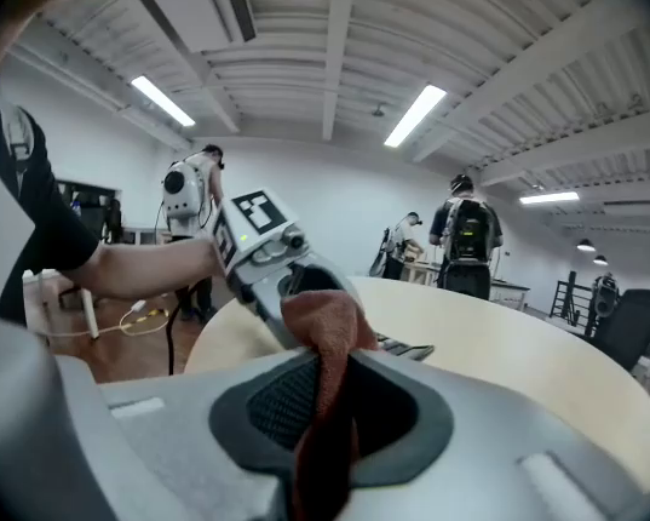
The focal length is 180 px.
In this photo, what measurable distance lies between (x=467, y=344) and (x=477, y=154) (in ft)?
13.307

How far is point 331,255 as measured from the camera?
336.1 cm

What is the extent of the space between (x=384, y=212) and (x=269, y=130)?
8.967 feet

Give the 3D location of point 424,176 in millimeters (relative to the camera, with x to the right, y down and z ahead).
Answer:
(1966, -1688, 3161)

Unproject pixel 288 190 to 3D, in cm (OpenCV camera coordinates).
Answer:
(-67.2, -127.2, 320.1)

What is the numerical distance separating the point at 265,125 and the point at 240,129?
20.94 inches

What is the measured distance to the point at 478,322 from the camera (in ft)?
1.412

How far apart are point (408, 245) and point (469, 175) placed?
2451 mm

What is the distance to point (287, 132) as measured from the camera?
119.37 inches

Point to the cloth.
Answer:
(323,313)

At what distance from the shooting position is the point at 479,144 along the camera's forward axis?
88.16 inches

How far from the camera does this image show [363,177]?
3175mm

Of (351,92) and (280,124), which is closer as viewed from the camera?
(351,92)

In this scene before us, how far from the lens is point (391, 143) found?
87.60 inches

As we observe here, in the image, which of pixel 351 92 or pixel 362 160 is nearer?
pixel 351 92

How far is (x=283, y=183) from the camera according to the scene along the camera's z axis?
3183 millimetres

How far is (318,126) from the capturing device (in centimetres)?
300.7

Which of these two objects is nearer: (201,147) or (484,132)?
(484,132)
